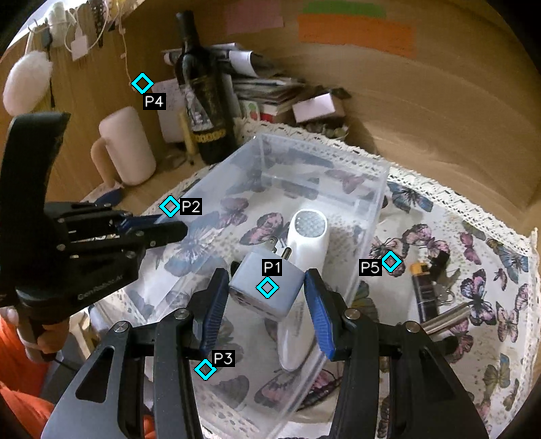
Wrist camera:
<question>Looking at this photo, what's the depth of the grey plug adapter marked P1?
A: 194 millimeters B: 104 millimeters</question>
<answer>B</answer>
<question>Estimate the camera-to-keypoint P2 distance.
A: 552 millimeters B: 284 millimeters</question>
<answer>B</answer>
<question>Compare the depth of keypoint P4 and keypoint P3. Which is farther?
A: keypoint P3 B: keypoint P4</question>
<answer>B</answer>
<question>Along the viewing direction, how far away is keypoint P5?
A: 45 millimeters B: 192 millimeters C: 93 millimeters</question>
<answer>B</answer>
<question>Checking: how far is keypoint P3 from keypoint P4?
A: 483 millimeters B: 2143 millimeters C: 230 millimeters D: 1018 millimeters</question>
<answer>A</answer>
